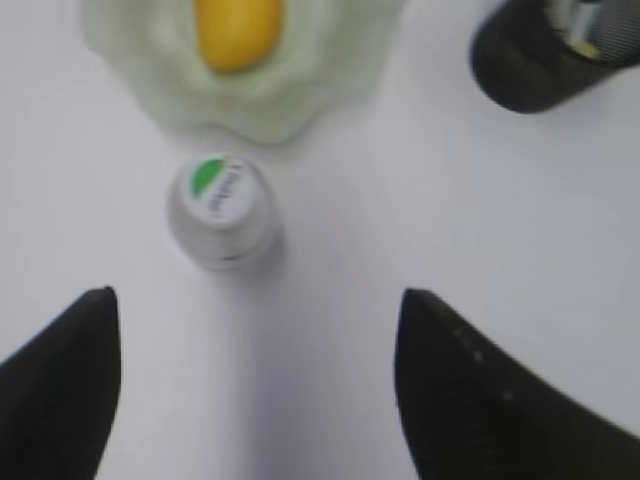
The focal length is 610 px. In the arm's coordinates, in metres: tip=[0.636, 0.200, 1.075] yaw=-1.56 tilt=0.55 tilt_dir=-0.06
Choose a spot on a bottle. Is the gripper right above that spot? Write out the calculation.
Bottle: pixel (225, 225)
Going straight down, the gripper lands at: (229, 295)
Offset right in the image ≈ -0.006 m
Offset up in the image ≈ 0.032 m
Image right, in the arm's axes = (cos(yaw), sin(yaw)) = (cos(-1.56), sin(-1.56)) = (0.011, -1.000)
Image up, in the arm's axes = (-sin(yaw), cos(yaw)) = (1.000, 0.011)
Move = offset right × image right + offset up × image up = -0.006 × (0.011, -1.000) + 0.032 × (1.000, 0.011) = (0.032, 0.006) m
Target = tip + move = (0.636, 0.200) + (0.032, 0.006) = (0.668, 0.206) m
Distance to move = √(0.032² + 0.006²) = 0.033 m
Lined up (within 0.02 m)? 0.033 ≥ 0.02, so no
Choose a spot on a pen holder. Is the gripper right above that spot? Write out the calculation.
Pen holder: pixel (524, 66)
Going straight down, the gripper lands at: (229, 295)
Offset right in the image ≈ 0.188 m
Offset up in the image ≈ 0.148 m
Image right, in the arm's axes = (cos(yaw), sin(yaw)) = (cos(-1.56), sin(-1.56)) = (0.011, -1.000)
Image up, in the arm's axes = (-sin(yaw), cos(yaw)) = (1.000, 0.011)
Move = offset right × image right + offset up × image up = 0.188 × (0.011, -1.000) + 0.148 × (1.000, 0.011) = (0.150, -0.186) m
Target = tip + move = (0.636, 0.200) + (0.150, -0.186) = (0.786, 0.014) m
Distance to move = √(0.150² + (-0.186)²) = 0.239 m
Lined up (within 0.02 m)? 0.239 ≥ 0.02, so no
